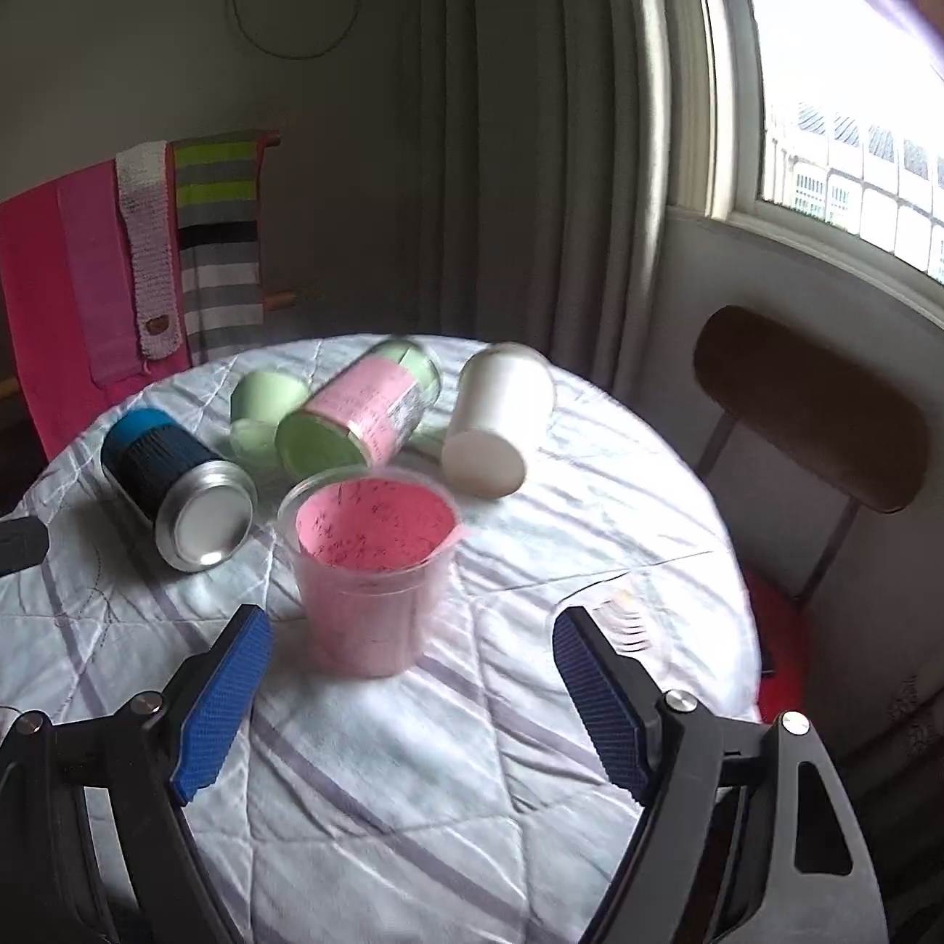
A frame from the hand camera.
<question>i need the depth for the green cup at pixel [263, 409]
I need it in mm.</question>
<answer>Somewhere near 290 mm.</answer>
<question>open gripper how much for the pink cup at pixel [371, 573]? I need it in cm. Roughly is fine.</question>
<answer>It's about 6 cm across.</answer>
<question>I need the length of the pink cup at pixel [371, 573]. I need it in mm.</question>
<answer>I'd put the pink cup at pixel [371, 573] at 90 mm.</answer>
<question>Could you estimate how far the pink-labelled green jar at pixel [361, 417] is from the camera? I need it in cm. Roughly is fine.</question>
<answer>About 26 cm from the camera.</answer>
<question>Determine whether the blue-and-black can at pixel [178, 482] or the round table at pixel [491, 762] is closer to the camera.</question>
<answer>That would be the round table.</answer>
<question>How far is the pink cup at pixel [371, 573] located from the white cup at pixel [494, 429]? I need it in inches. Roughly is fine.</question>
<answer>Best guess: 5 in.</answer>
